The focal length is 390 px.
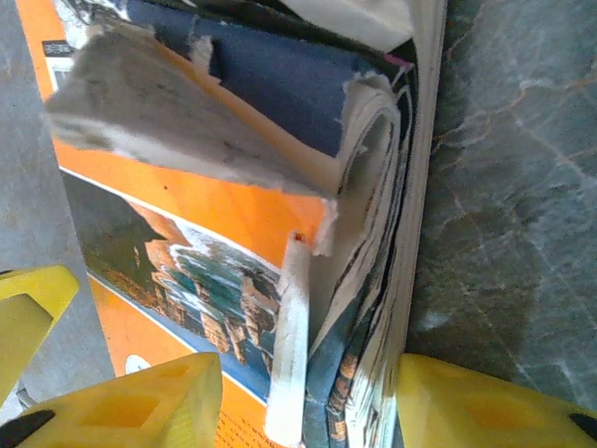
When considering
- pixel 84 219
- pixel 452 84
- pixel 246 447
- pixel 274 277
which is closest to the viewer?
pixel 452 84

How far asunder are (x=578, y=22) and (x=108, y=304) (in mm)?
194

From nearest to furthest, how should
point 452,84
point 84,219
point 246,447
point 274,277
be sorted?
point 452,84, point 274,277, point 246,447, point 84,219

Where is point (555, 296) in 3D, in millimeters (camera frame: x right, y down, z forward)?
(46, 13, 67)

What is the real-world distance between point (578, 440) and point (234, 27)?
0.084 metres

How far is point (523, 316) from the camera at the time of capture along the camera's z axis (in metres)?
0.072

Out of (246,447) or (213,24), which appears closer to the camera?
(213,24)

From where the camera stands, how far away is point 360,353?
80 mm

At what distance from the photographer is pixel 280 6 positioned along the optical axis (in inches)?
2.54

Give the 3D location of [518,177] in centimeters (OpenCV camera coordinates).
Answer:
(3.7, -0.8, 6.5)

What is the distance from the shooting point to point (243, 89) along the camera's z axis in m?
0.068

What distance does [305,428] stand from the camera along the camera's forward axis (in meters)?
0.099

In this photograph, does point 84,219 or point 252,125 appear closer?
point 252,125

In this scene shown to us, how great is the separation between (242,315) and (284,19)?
0.242 ft

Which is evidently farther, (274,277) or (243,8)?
(274,277)

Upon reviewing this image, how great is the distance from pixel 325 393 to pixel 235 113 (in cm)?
6.4

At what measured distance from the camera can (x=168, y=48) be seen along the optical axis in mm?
77

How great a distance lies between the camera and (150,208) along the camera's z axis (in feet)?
0.400

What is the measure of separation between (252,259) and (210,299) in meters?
0.031

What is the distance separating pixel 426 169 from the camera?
0.240ft

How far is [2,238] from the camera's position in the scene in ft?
1.060

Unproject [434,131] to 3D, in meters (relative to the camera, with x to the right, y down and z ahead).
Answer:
(0.025, -0.017, 0.072)

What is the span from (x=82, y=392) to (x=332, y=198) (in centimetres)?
5.7
